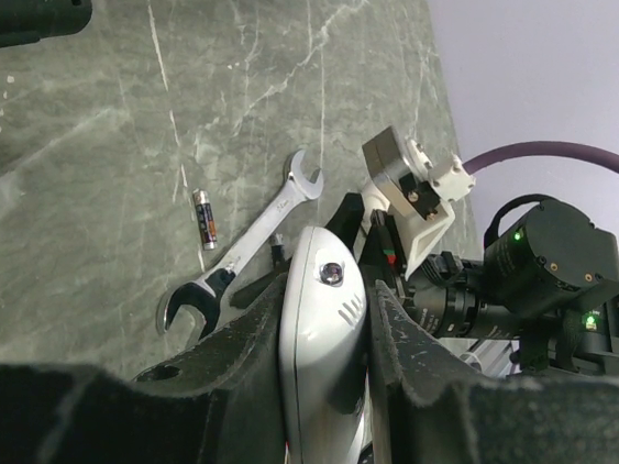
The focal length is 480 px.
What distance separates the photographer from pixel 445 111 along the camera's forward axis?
0.80 m

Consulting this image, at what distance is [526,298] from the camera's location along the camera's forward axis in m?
0.27

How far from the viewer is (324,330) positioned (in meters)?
0.11

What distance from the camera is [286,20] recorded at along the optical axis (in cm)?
48.0

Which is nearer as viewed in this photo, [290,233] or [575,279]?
[575,279]

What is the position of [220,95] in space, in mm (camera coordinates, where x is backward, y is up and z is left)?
(-390, 110, 71)

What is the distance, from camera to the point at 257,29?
1.450 ft

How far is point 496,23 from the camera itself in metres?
0.79

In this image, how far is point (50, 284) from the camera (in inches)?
10.49

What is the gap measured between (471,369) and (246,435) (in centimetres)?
3.9

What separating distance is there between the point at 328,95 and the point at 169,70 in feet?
0.67

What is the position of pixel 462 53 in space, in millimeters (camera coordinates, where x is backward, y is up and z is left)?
(-829, 321, -275)

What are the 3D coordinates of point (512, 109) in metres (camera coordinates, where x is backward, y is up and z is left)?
(-0.785, 0.211, -0.350)

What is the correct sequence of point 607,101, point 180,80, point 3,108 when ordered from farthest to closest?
point 607,101
point 180,80
point 3,108

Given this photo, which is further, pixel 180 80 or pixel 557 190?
pixel 557 190

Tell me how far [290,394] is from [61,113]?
0.822 feet

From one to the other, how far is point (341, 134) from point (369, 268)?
11.01 inches

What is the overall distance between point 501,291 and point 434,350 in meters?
0.21

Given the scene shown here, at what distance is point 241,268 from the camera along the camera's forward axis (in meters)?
0.37

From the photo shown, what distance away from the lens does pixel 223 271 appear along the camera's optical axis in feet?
1.15

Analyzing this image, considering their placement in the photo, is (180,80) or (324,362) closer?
(324,362)

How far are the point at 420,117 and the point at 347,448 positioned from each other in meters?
0.65

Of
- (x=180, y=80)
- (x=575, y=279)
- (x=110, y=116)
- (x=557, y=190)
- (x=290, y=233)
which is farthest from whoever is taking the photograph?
(x=557, y=190)
